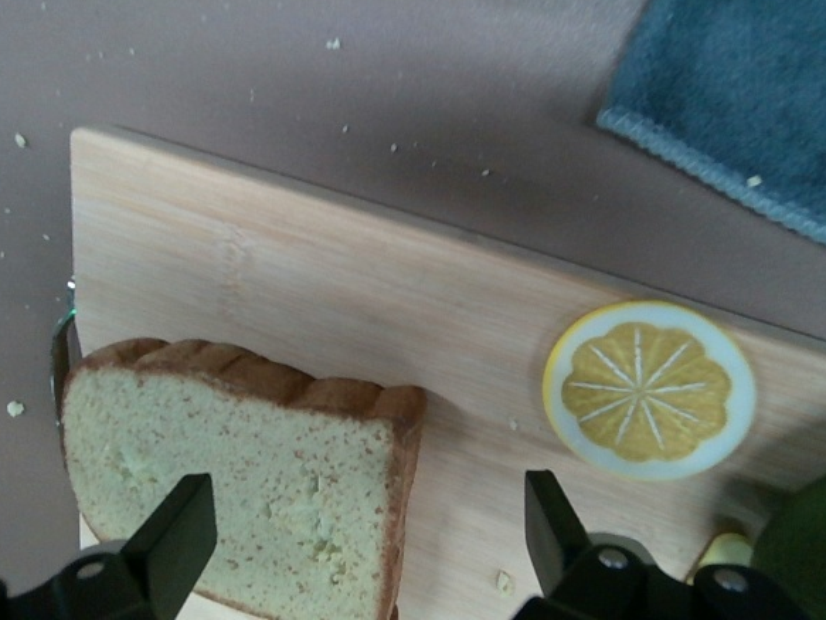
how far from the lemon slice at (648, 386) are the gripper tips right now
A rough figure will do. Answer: 3in.
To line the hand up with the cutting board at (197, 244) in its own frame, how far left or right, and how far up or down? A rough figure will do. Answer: 2in to the left, then 3in up.
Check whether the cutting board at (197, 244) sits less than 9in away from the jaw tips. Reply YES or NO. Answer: YES.
